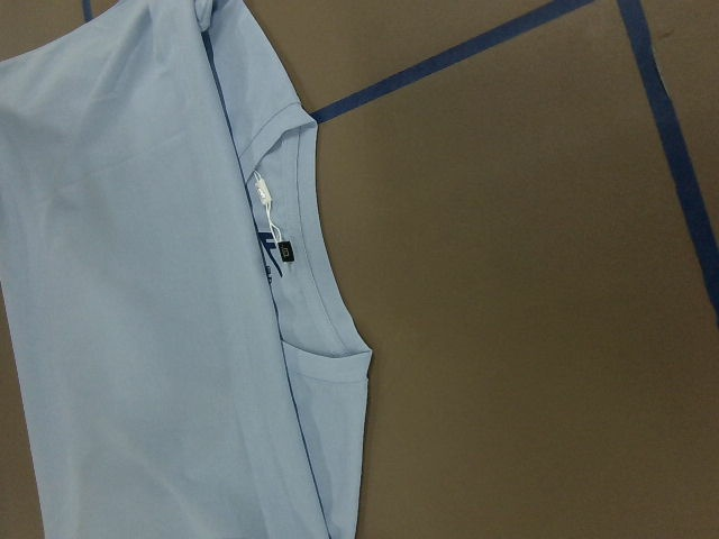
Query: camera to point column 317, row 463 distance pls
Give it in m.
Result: 0.349
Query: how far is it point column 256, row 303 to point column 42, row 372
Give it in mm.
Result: 256
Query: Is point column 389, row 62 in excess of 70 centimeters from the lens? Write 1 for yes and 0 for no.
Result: 0
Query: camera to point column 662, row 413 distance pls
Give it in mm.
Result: 262
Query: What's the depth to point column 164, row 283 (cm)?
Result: 41.1
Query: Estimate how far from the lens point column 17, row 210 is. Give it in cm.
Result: 50.1
